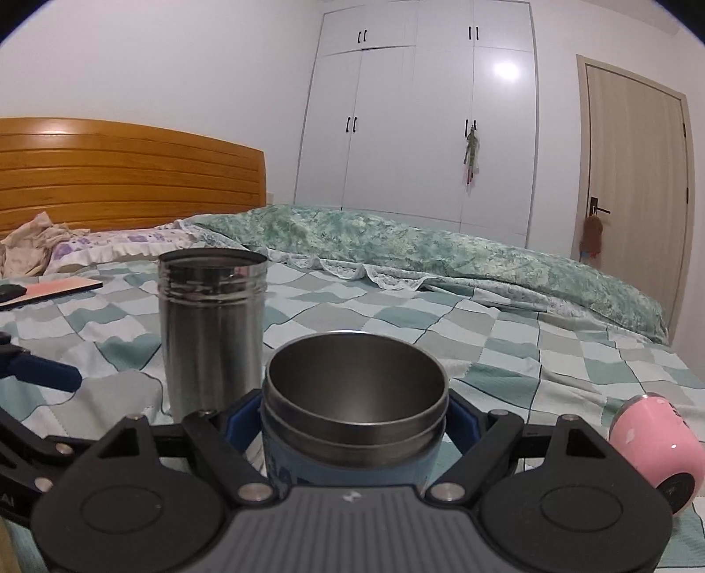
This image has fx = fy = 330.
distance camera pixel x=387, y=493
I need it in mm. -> 57 mm
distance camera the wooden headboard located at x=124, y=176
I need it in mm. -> 1100 mm
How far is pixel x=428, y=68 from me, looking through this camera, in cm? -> 176.2 cm
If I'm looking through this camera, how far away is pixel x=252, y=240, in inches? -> 45.6 in
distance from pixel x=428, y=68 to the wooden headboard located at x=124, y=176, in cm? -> 202.1 cm
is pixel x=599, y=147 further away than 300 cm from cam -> no
